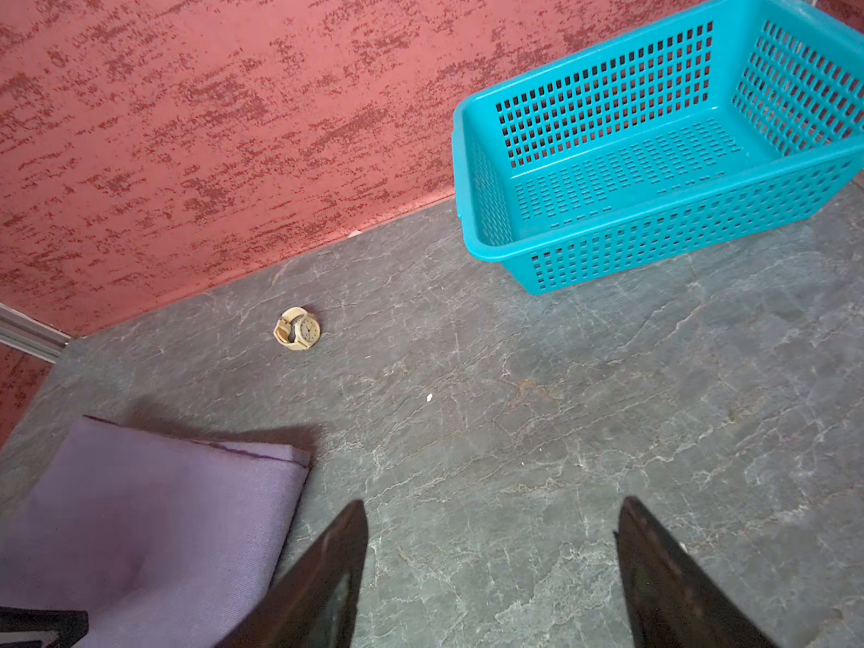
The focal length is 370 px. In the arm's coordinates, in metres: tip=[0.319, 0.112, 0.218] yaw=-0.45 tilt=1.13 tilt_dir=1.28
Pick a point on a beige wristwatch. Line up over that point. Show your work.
Beige wristwatch: at (297, 329)
Going straight down, the gripper lands at: (582, 572)
Gap right in the picture ~ -0.284 m
Gap up in the picture ~ 0.228 m
Picture right, in the arm's axes = (cos(yaw), sin(yaw)) = (cos(-0.45), sin(-0.45)) = (0.900, -0.435)
Picture up, in the arm's axes = (-sin(yaw), cos(yaw)) = (0.435, 0.900)
Move = gap right * picture right + gap up * picture up = -0.284 * (0.900, -0.435) + 0.228 * (0.435, 0.900) = (-0.156, 0.329) m
New position = tip + move = (0.319, 0.112) + (-0.156, 0.329) = (0.163, 0.441) m
Length of the move = sqrt((-0.156)**2 + 0.329**2) = 0.364 m
Already lined up (within 0.02 m)? 0.364 >= 0.02, so no
